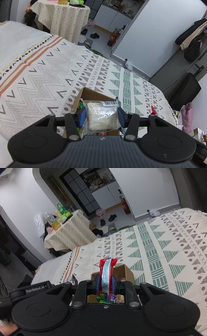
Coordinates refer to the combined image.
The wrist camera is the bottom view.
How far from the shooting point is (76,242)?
3.188ft

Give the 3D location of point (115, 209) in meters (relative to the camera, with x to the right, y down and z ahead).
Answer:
(0.258, -1.158, 2.398)

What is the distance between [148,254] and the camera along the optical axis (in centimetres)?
44.1

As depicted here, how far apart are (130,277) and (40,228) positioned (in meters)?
1.832

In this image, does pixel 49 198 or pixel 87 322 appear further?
pixel 49 198

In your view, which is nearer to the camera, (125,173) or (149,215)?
(125,173)

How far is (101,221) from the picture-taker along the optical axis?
2.099 metres

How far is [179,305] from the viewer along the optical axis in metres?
0.043

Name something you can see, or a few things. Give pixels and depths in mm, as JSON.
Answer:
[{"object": "dotted cloth", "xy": [67, 233], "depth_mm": 893}]

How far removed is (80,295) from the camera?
0.067 meters

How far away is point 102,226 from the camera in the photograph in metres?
2.060

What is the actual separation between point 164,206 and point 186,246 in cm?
135.6

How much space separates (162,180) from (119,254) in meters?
1.420

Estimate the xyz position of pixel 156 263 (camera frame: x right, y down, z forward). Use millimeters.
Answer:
(220, 45, 375)

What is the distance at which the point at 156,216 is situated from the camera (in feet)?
4.086

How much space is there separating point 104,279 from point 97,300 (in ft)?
0.897

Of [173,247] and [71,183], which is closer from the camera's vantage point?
[173,247]

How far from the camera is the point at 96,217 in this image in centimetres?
270.3
